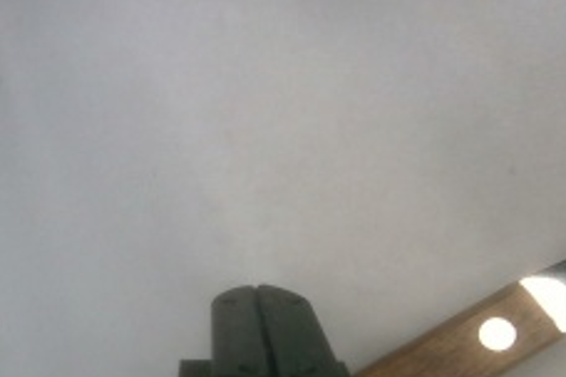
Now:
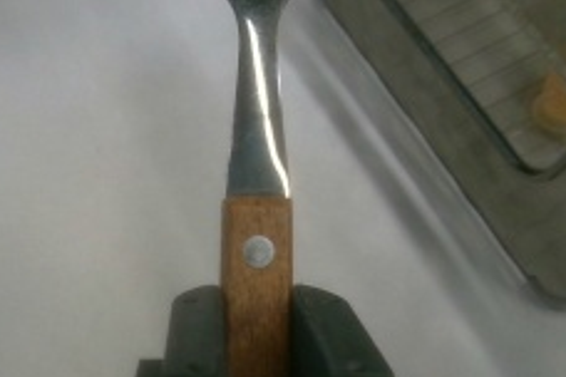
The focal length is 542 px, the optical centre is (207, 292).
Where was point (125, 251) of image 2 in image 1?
out of view
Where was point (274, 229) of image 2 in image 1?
moved
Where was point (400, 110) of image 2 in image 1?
out of view
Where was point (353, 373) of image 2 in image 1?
on the gripper
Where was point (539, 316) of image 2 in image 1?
out of view
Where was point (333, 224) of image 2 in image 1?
out of view
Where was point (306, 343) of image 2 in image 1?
on the gripper
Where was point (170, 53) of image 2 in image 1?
out of view
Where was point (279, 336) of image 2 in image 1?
moved
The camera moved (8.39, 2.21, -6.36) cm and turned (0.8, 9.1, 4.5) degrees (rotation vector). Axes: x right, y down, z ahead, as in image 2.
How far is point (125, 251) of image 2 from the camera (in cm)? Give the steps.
Match in image 1: out of view, so can't triangulate
Estimated depth ≈ 18.1 cm
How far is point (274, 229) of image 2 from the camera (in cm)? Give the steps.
Match in image 1: it moved, so can't triangulate
Estimated depth ≈ 8.8 cm
